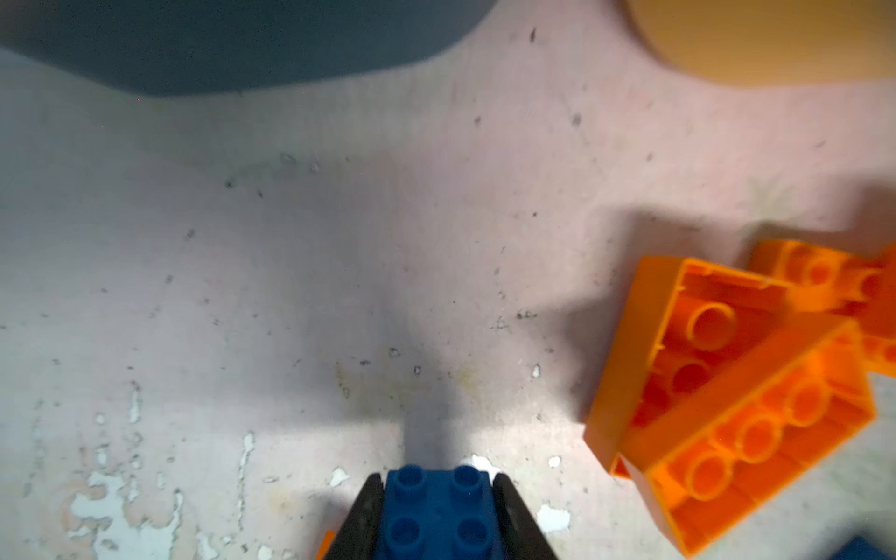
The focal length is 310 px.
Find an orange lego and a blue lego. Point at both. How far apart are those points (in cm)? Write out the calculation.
Orange lego: pixel (782, 403), depth: about 7.9 cm
Blue lego: pixel (440, 518), depth: about 7.4 cm
Difference in the image plane: about 9.0 cm
Depth difference = 7.9 - 7.4 = 0.5 cm
Total distance = sqrt(difference in the image plane^2 + depth difference^2) = sqrt(9.0^2 + 0.5^2) = 9.0 cm
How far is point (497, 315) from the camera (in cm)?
10.7
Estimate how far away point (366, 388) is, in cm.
11.3
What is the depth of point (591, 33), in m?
0.09
